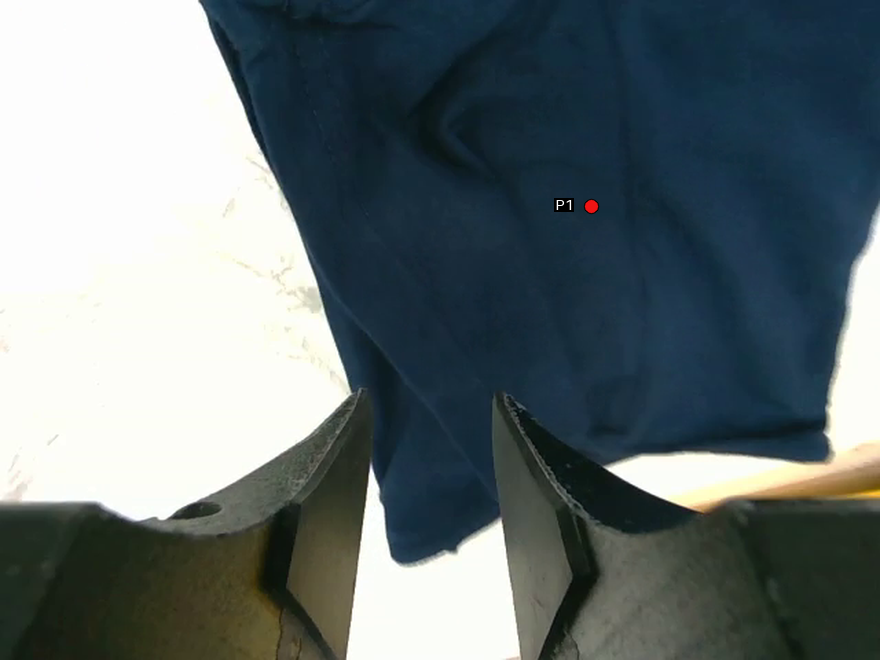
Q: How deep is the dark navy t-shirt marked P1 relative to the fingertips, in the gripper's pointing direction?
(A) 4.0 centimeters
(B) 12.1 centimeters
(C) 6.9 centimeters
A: (C) 6.9 centimeters
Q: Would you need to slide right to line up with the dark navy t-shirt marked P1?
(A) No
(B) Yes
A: (B) Yes
